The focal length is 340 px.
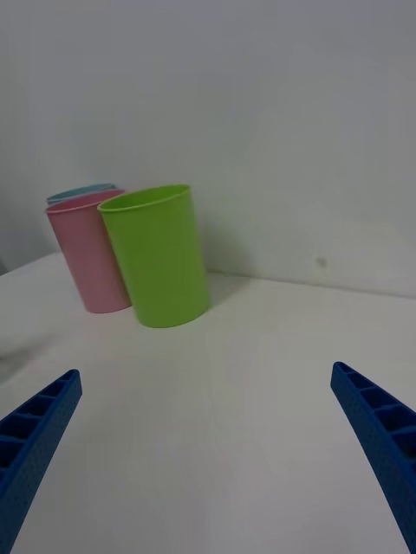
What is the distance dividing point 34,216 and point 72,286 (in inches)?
17.93

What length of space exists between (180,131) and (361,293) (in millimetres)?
429

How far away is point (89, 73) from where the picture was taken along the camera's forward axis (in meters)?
0.693

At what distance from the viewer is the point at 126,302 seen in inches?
26.33

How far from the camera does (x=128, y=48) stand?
2.002 feet

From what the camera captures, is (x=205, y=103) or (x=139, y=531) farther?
(x=205, y=103)

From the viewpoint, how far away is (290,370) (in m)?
0.424

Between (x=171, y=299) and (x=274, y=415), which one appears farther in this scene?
(x=171, y=299)

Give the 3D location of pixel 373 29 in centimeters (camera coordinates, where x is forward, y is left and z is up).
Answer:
(39.6, -19.9, 29.4)

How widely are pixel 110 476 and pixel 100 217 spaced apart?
39.6 centimetres

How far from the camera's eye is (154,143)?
2.223 feet

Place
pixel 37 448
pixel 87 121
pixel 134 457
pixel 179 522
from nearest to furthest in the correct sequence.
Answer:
pixel 37 448
pixel 179 522
pixel 134 457
pixel 87 121

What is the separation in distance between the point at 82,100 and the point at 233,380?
0.682 metres

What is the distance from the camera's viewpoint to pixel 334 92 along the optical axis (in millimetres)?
451

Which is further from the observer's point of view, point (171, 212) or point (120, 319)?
point (120, 319)

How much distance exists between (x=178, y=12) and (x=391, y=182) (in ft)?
1.368

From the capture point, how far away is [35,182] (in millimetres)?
1021

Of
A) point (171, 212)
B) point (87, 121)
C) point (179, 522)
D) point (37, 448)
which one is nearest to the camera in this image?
point (37, 448)

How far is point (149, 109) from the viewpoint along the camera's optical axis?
64.7 centimetres

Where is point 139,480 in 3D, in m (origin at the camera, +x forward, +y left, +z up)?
(0.332, 0.063, -0.198)

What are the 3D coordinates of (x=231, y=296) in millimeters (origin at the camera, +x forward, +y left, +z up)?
(635, -51, -31)

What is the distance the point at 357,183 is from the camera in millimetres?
486
